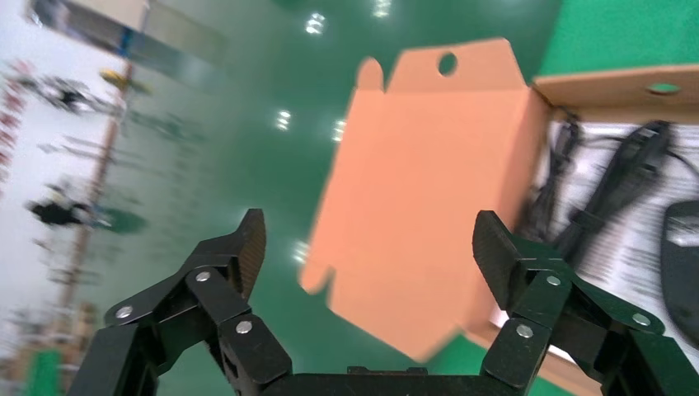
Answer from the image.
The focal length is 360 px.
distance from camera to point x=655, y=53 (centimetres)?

24.5

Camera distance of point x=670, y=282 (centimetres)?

22.3

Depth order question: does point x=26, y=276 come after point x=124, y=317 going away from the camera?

Yes

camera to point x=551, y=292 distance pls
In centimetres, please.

10.2

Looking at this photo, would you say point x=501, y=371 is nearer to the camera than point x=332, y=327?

Yes

